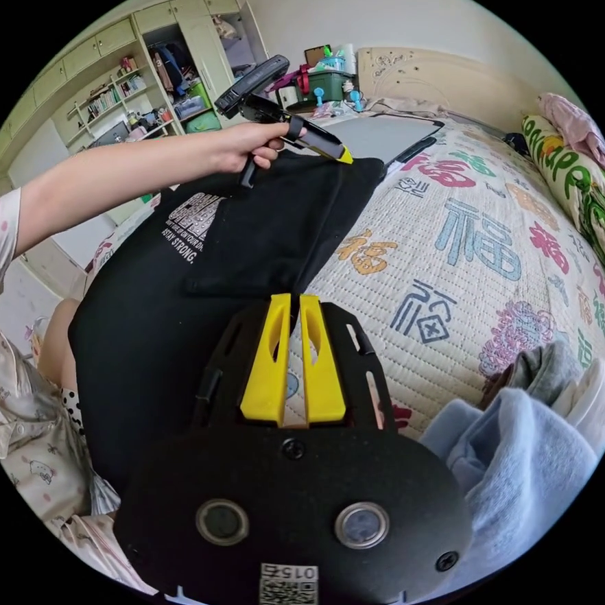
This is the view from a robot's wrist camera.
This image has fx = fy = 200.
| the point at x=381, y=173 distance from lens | 35cm. |
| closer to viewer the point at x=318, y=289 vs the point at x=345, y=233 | The point at x=318, y=289. |
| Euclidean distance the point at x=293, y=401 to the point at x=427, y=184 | 47cm. |
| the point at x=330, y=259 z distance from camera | 27cm. |
